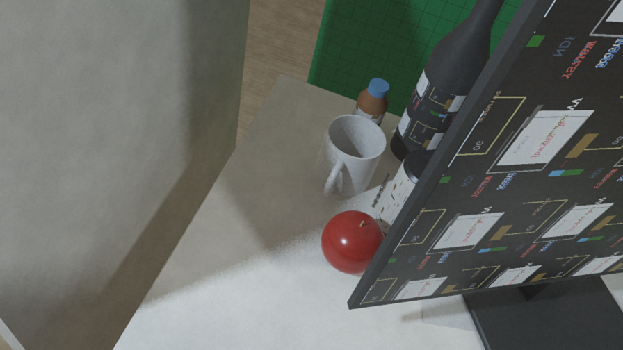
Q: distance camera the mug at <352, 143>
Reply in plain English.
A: That's 0.714 meters.
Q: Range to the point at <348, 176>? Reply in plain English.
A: I'd say 0.650 meters.
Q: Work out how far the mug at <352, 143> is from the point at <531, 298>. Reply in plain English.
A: ~0.320 meters
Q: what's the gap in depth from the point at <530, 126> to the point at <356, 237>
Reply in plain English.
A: Depth difference is 0.267 meters.
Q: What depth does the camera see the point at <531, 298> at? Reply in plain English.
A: The depth is 0.610 meters.
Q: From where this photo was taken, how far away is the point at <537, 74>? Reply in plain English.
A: Depth: 0.253 meters.
